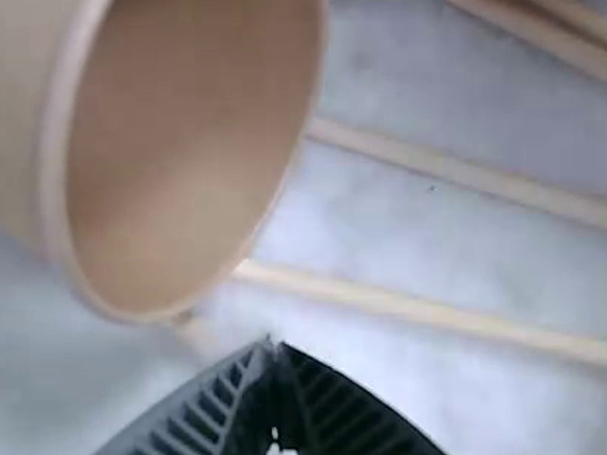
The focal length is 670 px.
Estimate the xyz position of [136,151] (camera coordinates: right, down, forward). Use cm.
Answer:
(-3.6, -1.6, 14.5)

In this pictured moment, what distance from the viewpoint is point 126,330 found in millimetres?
142

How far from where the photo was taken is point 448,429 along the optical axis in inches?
5.22

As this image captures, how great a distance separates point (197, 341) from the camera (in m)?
0.140

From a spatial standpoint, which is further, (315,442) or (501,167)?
(501,167)

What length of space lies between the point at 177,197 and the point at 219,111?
0.021 m

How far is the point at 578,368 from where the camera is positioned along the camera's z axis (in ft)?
0.436

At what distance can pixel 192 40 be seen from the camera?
14.2 centimetres

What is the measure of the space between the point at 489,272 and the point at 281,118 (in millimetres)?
54

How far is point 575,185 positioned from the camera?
0.140 meters

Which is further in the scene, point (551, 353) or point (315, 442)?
point (551, 353)

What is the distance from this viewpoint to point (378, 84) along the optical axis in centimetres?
14.8

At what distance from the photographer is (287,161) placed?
143 mm

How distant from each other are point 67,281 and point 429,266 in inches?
2.98

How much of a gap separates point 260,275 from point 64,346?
0.045m

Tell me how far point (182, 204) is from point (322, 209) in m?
0.030

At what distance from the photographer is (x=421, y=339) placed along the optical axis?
0.447 feet

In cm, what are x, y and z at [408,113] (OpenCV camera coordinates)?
(2.3, -2.5, 14.6)

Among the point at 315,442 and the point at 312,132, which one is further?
the point at 312,132

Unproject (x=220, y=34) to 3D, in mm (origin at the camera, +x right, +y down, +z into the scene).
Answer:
(-17, -40, 138)
